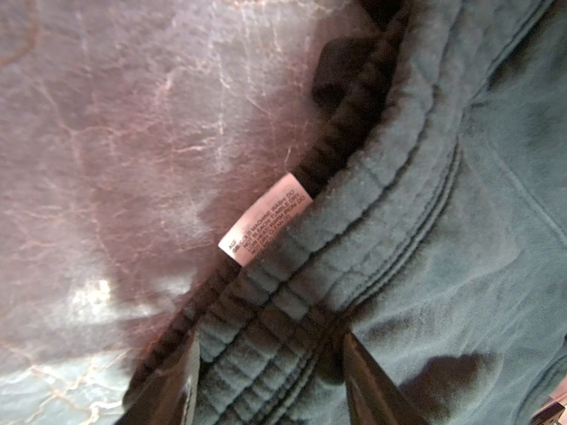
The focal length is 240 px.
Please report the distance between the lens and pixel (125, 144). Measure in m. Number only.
0.071
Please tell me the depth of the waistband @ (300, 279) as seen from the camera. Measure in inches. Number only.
3.4
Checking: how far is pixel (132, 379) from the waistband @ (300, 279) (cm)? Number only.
8.1
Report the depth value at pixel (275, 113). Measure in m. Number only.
0.088
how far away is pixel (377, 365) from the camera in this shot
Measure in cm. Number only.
7.7
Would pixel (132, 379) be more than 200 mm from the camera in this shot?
No.
